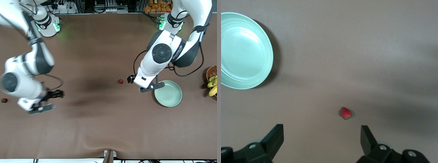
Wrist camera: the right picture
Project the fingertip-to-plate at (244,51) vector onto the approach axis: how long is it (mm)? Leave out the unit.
212
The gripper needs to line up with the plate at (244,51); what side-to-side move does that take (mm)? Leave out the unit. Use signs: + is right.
-229
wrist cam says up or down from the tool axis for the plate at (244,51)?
up
